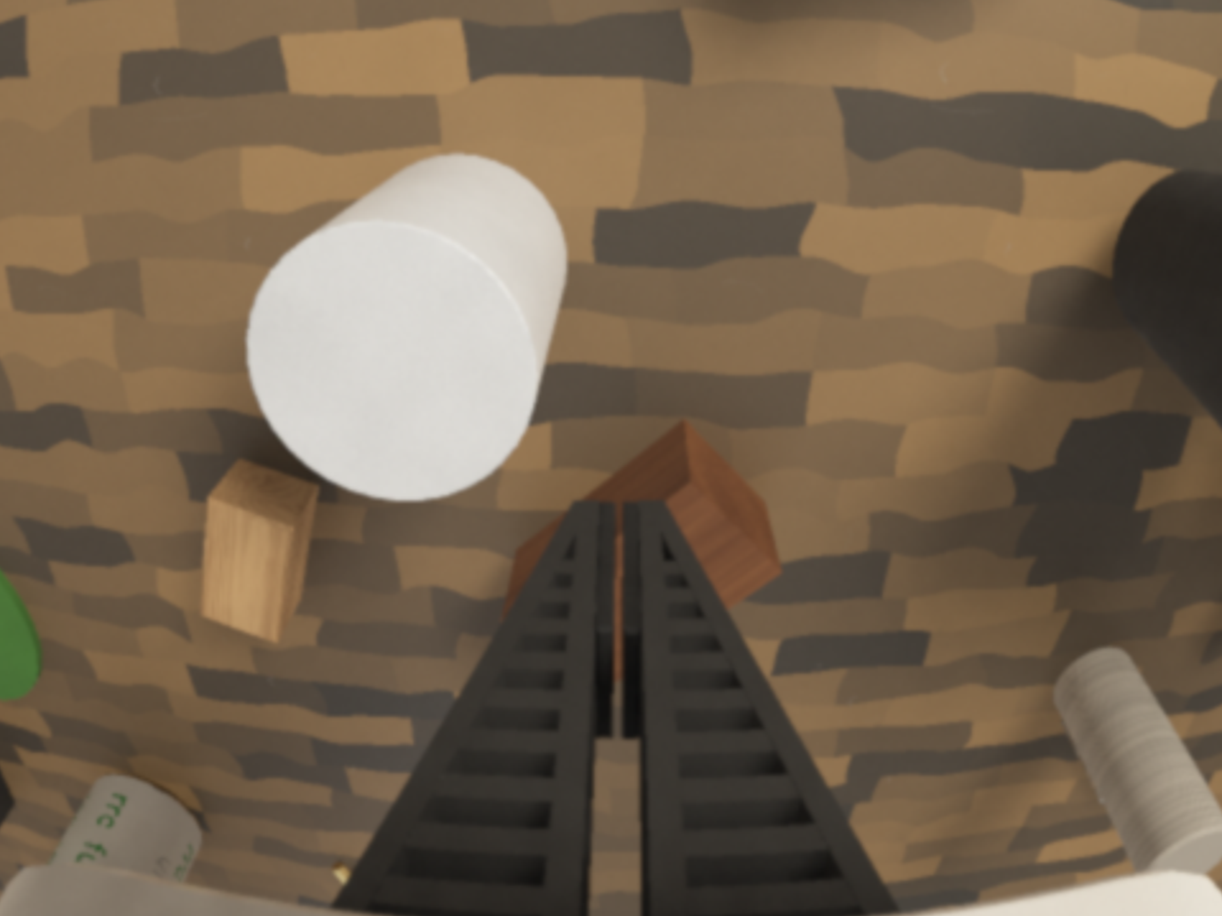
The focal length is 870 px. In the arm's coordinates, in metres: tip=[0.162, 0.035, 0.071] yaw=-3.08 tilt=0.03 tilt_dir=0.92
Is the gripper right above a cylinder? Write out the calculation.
Cylinder: pixel (412, 330)
Going straight down, the gripper lands at: (627, 299)
Error right in the image ≈ -0.036 m
Error up in the image ≈ 0.018 m, after correcting for the viewing angle (in raw pixels, the point is below the landing spot)
Image right, in the arm's axes = (cos(yaw), sin(yaw)) = (cos(-3.08), sin(-3.08)) = (-0.998, -0.062)
Image up, in the arm's axes = (-sin(yaw), cos(yaw)) = (0.062, -0.998)
Move = error right · image right + error up · image up = -0.036 · (-0.998, -0.062) + 0.018 · (0.062, -0.998) = (0.037, -0.016) m
New position = tip + move = (0.162, 0.035) + (0.037, -0.016) = (0.199, 0.019) m
Length of the move = √(0.037² + (-0.016)²) = 0.040 m
Lined up (within 0.02 m)? 0.040 ≥ 0.02, so no
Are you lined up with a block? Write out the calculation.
Block: pixel (256, 549)
Going straight down, the gripper lands at: (627, 299)
Error right in the image ≈ -0.100 m
Error up in the image ≈ -0.062 m
Image right, in the arm's axes = (cos(yaw), sin(yaw)) = (cos(-3.08), sin(-3.08)) = (-0.998, -0.062)
Image up, in the arm's axes = (-sin(yaw), cos(yaw)) = (0.062, -0.998)
Move = error right · image right + error up · image up = -0.100 · (-0.998, -0.062) + (-0.062) · (0.062, -0.998) = (0.096, 0.068) m
New position = tip + move = (0.162, 0.035) + (0.096, 0.068) = (0.258, 0.103) m
Length of the move = √(0.096² + 0.068²) = 0.118 m
Lined up (within 0.02 m)? 0.118 ≥ 0.02, so no
